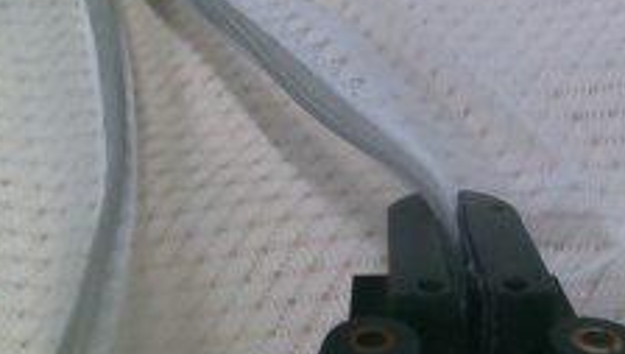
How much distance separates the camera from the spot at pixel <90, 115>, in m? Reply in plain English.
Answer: The z-distance from the camera to the spot at pixel <90, 115> is 0.153 meters.
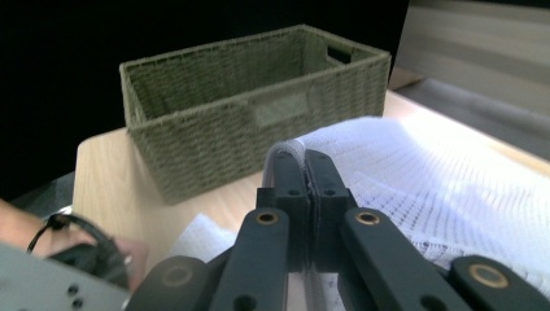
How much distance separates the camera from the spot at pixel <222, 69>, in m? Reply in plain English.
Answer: The z-distance from the camera to the spot at pixel <222, 69> is 0.574 meters.
